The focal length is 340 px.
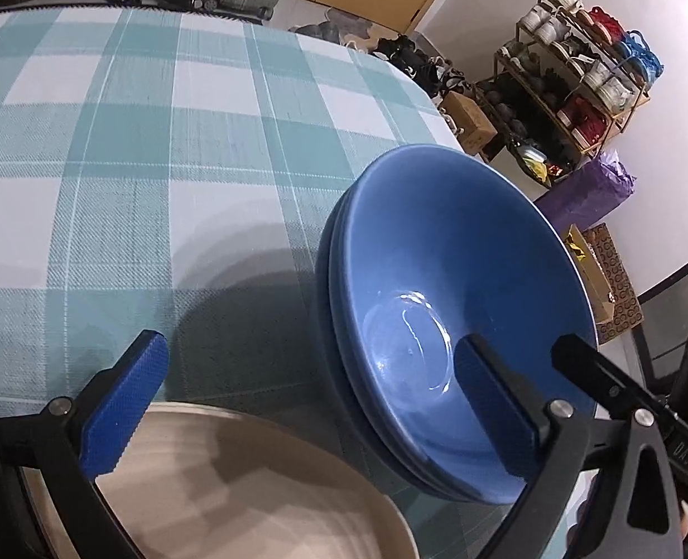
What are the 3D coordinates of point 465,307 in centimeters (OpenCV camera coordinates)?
(8.5, 2.1, 22.9)

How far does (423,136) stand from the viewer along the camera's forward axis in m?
0.42

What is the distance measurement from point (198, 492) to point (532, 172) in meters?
1.54

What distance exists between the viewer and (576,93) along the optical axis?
4.360ft

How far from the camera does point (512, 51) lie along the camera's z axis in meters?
1.49

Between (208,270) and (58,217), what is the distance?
0.11 m

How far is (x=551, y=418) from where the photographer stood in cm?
6.8

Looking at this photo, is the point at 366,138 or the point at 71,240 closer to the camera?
the point at 71,240

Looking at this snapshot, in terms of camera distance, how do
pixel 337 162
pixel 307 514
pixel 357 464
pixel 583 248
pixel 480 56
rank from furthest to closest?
pixel 480 56 > pixel 583 248 > pixel 337 162 > pixel 357 464 > pixel 307 514

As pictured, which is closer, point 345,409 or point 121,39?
point 345,409

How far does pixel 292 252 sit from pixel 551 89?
77.60 inches

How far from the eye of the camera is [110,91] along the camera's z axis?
0.21m

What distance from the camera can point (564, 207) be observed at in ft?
4.71

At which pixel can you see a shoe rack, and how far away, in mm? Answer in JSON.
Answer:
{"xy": [580, 75], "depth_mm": 1181}

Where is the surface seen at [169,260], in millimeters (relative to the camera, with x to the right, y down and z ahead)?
(-105, -9, 188)

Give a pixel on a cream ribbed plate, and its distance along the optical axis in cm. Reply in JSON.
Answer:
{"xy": [258, 515], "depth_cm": 14.2}

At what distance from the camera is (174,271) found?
7.41 inches

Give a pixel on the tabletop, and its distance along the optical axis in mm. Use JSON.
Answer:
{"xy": [108, 152], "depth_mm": 192}

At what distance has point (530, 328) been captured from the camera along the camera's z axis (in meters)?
0.22

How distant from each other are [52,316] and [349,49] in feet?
1.71
